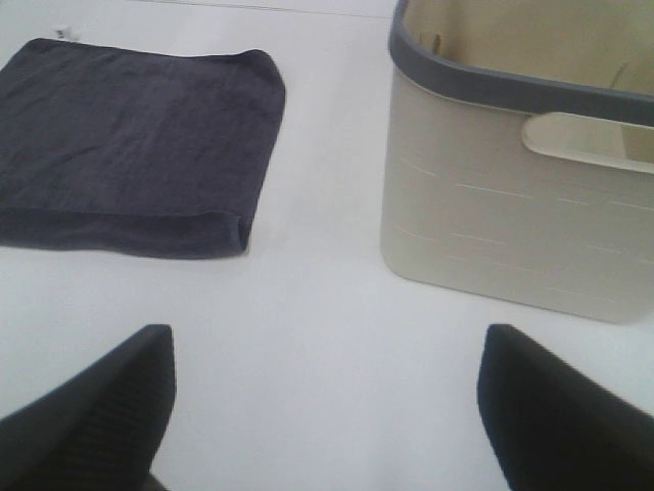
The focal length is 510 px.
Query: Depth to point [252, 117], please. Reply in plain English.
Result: Seen from the camera, point [252, 117] lies at a depth of 53.4 cm.
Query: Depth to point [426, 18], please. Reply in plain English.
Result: Seen from the camera, point [426, 18] lies at a depth of 51.4 cm.
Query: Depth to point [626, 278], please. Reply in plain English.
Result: Seen from the camera, point [626, 278] lies at a depth of 34.0 cm.
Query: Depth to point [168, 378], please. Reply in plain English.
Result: Seen from the camera, point [168, 378] lies at a depth of 11.6 cm.
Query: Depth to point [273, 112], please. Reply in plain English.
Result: Seen from the camera, point [273, 112] lies at a depth of 54.0 cm.
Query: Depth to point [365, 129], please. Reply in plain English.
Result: Seen from the camera, point [365, 129] lies at a depth of 52.7 cm.
